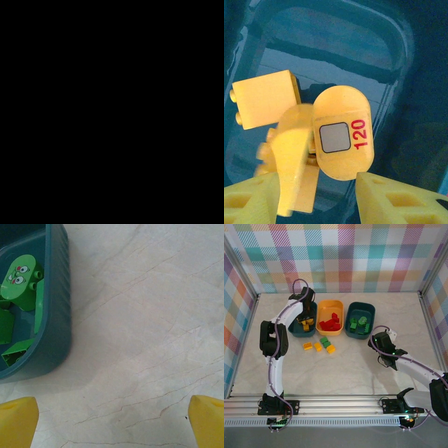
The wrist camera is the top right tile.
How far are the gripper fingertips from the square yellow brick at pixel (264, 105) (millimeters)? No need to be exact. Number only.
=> 57
